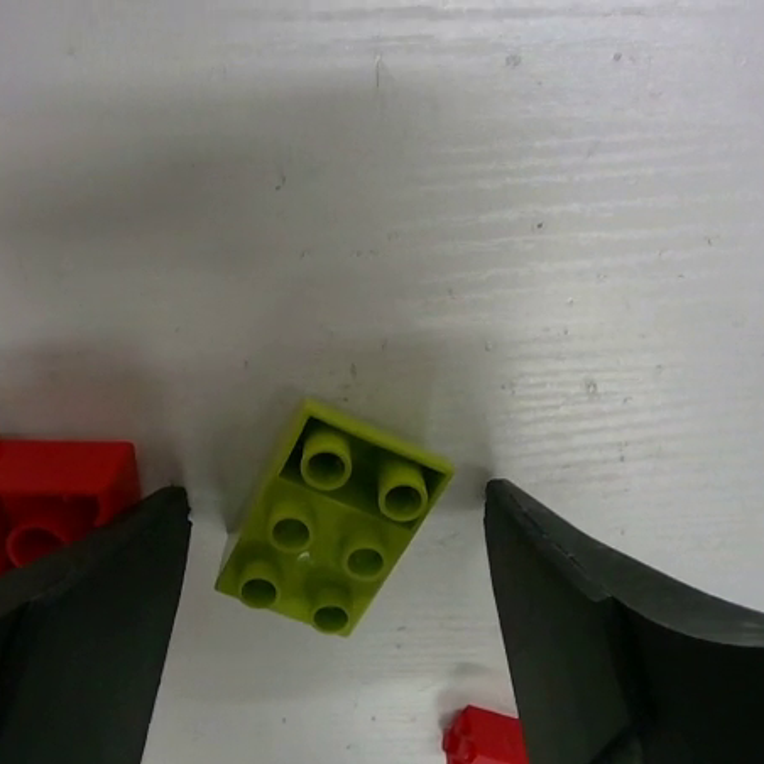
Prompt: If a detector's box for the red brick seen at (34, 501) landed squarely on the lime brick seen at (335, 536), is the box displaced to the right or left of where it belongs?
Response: right

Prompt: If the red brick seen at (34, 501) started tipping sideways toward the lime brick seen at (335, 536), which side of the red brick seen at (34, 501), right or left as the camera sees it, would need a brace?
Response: right

